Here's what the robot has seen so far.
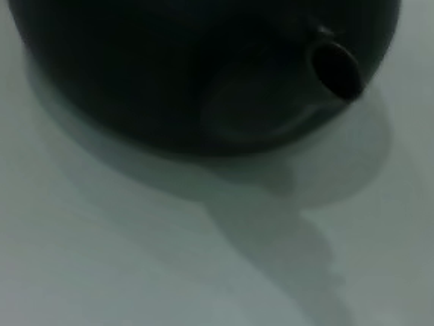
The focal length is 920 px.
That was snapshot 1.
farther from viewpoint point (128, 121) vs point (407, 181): Point (407, 181).
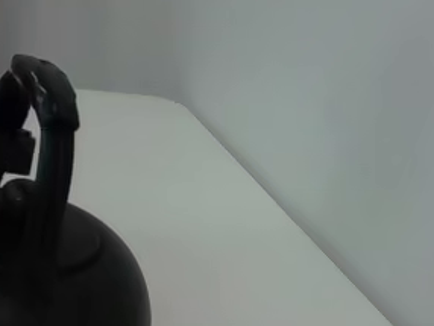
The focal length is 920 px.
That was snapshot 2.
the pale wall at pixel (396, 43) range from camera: 0.558 m.
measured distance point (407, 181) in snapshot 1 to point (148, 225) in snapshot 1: 0.103 m.
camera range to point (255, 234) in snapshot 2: 0.622 m.
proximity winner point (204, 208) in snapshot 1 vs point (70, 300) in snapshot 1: Point (70, 300) in snapshot 1.
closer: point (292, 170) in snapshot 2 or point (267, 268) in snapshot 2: Point (267, 268) in snapshot 2.
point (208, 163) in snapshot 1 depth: 0.310 m.
